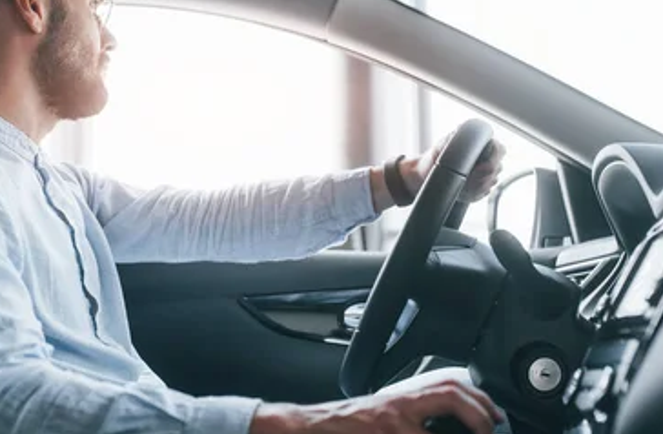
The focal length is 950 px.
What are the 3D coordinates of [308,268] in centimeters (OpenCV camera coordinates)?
(-5, 11, 193)

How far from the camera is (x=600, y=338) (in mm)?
1079

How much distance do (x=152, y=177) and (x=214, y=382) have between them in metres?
1.79

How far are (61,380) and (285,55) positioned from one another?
9.58ft

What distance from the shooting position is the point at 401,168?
1.50 metres

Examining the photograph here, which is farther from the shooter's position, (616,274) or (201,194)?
(201,194)

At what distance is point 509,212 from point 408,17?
555mm

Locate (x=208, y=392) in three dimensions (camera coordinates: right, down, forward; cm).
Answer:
(-24, 34, 183)

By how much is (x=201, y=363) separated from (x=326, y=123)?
2.05 m

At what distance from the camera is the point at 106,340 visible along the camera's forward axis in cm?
128

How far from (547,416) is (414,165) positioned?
0.48 m

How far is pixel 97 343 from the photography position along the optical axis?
121cm

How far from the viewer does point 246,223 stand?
1.58 meters

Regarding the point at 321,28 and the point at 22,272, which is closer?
the point at 22,272

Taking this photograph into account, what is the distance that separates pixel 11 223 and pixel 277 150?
9.07 feet

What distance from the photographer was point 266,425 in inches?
32.6

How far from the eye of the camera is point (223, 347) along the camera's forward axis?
1873 mm

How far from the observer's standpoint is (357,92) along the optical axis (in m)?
3.58

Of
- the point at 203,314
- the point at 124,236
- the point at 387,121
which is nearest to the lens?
the point at 124,236

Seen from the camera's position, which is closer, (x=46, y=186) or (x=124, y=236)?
(x=46, y=186)

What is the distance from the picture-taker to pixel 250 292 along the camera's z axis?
191 centimetres

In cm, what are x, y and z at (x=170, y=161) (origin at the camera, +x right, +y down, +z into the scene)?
(-61, -21, 358)

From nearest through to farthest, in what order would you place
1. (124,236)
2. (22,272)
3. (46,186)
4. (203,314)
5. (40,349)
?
1. (40,349)
2. (22,272)
3. (46,186)
4. (124,236)
5. (203,314)
